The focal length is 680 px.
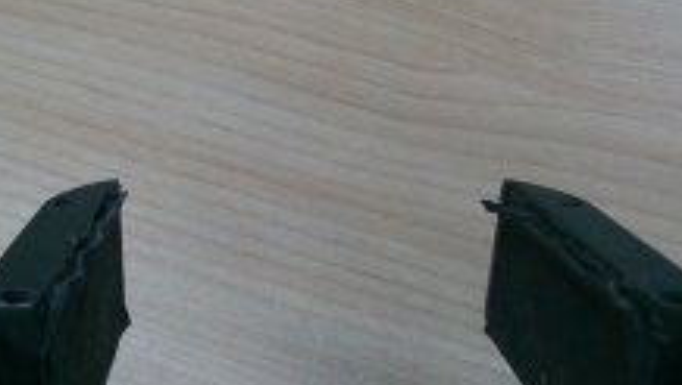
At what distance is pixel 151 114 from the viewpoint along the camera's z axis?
0.170 metres

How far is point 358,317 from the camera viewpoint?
145 mm

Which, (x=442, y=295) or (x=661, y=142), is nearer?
(x=442, y=295)

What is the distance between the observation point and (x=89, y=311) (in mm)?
79

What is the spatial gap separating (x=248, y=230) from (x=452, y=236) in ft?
0.151

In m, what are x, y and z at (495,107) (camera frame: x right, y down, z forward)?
(0.039, -0.022, 0.181)

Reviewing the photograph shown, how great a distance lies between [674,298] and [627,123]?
0.377 feet

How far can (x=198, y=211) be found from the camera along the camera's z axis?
0.511 ft

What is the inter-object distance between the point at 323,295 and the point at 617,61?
4.23 inches

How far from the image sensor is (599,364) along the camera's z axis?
0.267 feet

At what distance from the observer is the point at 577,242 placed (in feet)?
0.289

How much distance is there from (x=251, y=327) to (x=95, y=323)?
0.061 m

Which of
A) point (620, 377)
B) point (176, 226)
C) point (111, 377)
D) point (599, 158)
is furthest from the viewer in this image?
point (599, 158)

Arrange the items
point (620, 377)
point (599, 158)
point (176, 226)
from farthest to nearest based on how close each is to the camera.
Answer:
point (599, 158) → point (176, 226) → point (620, 377)

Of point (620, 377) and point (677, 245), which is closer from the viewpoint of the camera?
point (620, 377)

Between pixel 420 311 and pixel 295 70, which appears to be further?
pixel 295 70

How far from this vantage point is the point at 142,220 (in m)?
0.153

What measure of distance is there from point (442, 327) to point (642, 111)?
0.273 ft

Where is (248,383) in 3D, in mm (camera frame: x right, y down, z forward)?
(-19, 38, 135)

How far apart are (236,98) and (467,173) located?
6.1 centimetres

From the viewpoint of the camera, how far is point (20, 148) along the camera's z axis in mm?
160

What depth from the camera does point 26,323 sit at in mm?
64

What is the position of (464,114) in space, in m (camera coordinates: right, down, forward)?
(0.031, -0.020, 0.179)
